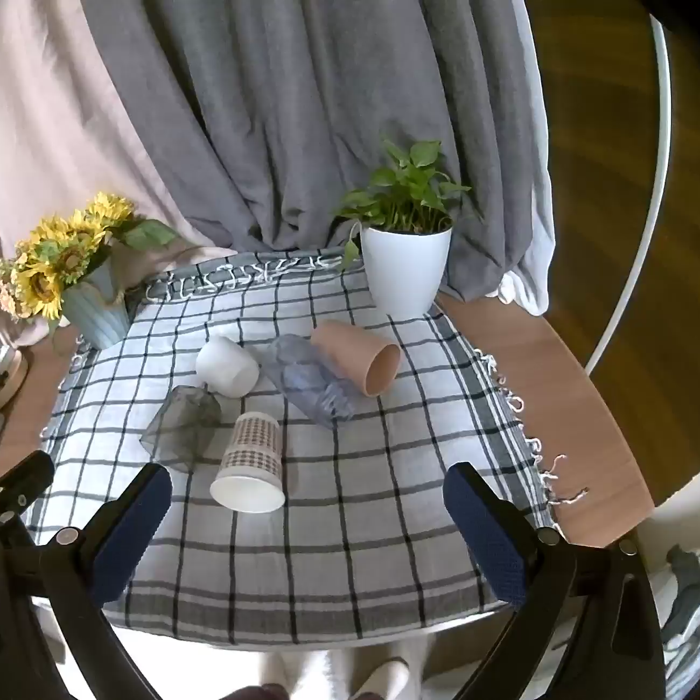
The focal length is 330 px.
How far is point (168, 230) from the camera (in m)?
0.521
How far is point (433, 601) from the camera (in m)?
0.235
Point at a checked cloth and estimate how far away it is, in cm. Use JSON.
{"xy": [355, 538], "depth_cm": 29.4}
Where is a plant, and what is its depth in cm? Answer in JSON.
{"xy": [406, 253], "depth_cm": 41.5}
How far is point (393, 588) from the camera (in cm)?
25.2
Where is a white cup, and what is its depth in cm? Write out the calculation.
Pixel: (227, 366)
Edges: (201, 350), (253, 387)
Span in pixels = sqrt((253 - 201)**2 + (387 - 350)**2) = 64 px
Real span ~ 8.3 cm
Distance = focal length * real span / span in pixels = 330 * 8.3 / 64 = 42.8 cm
